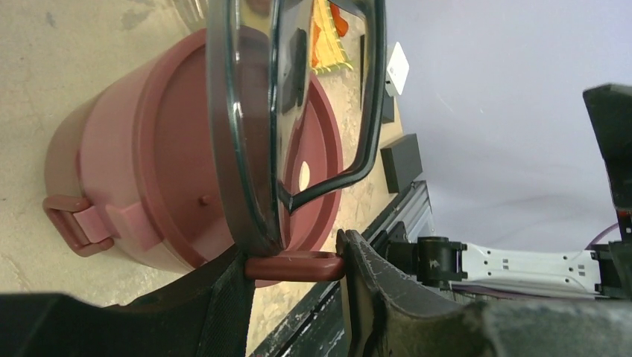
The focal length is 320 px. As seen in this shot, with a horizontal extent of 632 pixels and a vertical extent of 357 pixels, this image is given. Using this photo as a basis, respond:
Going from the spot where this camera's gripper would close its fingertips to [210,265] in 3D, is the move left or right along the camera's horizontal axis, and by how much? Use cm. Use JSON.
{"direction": "left", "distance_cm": 2.5}

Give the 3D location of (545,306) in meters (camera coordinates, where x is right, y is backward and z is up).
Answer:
(0.024, -0.033, -0.013)

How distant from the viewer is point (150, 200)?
5.12 inches

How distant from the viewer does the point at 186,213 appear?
0.150 meters

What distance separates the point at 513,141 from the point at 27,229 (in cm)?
81.0

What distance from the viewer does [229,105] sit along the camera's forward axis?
0.281 ft

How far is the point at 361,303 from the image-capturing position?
0.223 feet

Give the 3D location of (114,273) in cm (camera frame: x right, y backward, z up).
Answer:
(-17.2, -26.4, -7.7)

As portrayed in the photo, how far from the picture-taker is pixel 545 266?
19.88 inches

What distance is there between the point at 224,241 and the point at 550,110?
73.3 centimetres

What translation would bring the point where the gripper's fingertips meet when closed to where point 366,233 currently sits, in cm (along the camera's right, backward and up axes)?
(9.4, -45.9, -7.4)

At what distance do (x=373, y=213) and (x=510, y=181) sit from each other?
1.185 feet

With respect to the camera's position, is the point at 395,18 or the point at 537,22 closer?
the point at 537,22

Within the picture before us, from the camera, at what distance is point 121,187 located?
139mm

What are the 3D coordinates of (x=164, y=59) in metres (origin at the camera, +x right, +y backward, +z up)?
(-0.068, -0.138, 0.053)

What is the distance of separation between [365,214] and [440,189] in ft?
1.099

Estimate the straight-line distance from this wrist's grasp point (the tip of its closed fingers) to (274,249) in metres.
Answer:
0.037

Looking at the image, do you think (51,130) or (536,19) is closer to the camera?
(51,130)

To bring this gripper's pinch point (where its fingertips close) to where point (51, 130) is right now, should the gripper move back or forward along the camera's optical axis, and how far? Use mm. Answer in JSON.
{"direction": "forward", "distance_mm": 89}

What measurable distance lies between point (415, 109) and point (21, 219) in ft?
2.512

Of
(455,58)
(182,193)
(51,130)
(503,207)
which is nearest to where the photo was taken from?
(182,193)

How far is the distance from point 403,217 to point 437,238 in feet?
0.562

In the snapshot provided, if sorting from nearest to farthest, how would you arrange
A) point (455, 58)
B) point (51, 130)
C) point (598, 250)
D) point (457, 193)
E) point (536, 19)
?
point (51, 130) → point (598, 250) → point (536, 19) → point (455, 58) → point (457, 193)

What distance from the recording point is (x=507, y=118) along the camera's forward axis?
700 mm

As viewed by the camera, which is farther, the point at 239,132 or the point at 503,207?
the point at 503,207

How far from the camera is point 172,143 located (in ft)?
0.485

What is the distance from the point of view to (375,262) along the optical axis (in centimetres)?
9.8
